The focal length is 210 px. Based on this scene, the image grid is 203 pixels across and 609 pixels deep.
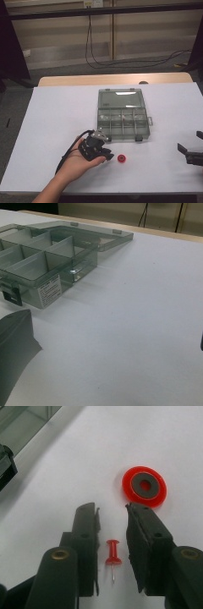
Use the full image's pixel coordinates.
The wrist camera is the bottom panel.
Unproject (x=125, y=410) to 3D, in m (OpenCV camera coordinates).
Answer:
(0.018, -0.074, 0.163)

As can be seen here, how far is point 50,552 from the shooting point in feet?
0.228

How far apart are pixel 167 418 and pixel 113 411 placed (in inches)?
1.69

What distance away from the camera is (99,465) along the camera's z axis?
0.140 m

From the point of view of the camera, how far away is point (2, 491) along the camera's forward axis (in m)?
0.120

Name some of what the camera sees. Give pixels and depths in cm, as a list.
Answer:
- red pushpin [111, 557]: 11.5 cm

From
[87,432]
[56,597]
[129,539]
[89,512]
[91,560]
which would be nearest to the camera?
[56,597]

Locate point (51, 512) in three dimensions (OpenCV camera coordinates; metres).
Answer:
(-0.029, 0.003, 0.122)

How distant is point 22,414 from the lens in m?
0.104

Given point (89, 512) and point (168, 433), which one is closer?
point (89, 512)

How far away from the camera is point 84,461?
0.139 meters

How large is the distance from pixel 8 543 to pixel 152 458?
0.108 metres

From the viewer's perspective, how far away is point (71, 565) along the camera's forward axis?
0.209 ft

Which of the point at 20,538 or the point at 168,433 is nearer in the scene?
the point at 20,538

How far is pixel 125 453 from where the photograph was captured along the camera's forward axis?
0.148m

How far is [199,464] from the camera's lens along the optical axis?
159 millimetres

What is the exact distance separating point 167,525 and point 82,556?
78mm

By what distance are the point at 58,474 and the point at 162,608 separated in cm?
9.7
